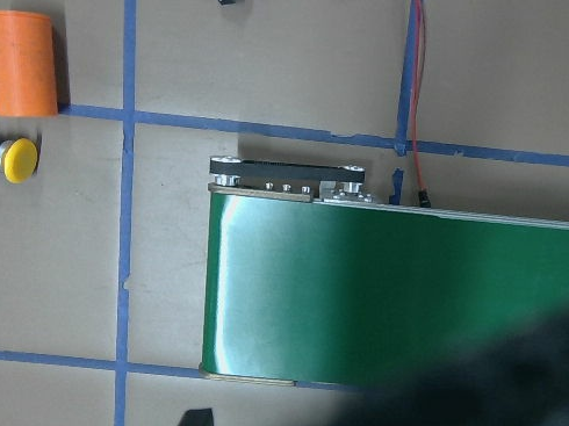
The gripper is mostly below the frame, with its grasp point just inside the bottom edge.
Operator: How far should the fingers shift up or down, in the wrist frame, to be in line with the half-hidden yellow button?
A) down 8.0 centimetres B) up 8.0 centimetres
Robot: B
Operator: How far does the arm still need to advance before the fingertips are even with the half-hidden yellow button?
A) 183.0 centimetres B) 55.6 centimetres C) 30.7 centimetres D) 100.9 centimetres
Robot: C
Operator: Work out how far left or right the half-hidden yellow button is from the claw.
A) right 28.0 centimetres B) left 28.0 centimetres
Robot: B
